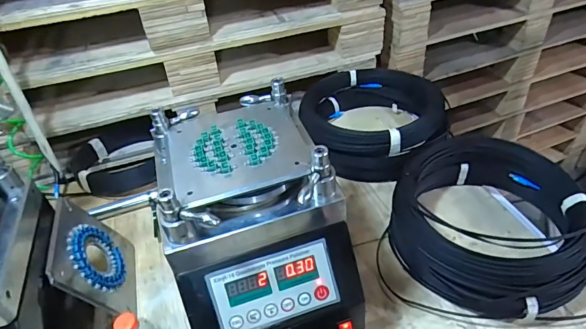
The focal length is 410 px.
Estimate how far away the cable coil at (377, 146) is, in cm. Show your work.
Endpoints: (300, 119), (448, 120)
True span ≈ 33.5 cm
Span in the image = √((448 - 300)² + (120 - 119)²) = 148 px
Depth = focal length · true span / span in the image = 410 · 33.5 / 148 = 92.8 cm
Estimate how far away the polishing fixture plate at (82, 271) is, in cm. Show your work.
Endpoints: (59, 198), (136, 314)
True span ≈ 22.6 cm
Span in the image = √((136 - 59)² + (314 - 198)²) = 139 px
Depth = focal length · true span / span in the image = 410 · 22.6 / 139 = 66.7 cm
